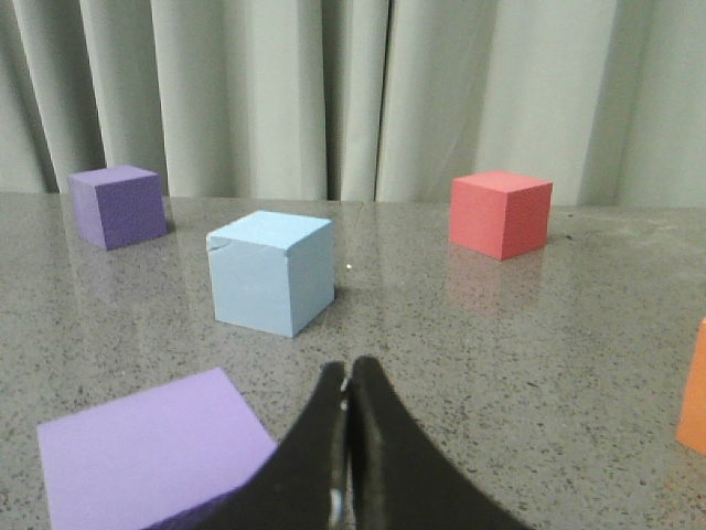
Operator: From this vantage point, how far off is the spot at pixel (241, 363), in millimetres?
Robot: Somewhere near 318 mm.
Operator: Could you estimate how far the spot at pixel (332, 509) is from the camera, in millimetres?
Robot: Its depth is about 66 mm.
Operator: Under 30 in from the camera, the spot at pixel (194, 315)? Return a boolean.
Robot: True
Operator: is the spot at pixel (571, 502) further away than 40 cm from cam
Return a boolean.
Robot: False
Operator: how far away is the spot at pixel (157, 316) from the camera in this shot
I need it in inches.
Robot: Roughly 14.7 in.
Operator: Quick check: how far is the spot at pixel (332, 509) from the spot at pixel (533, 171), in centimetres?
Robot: ~62.1 cm
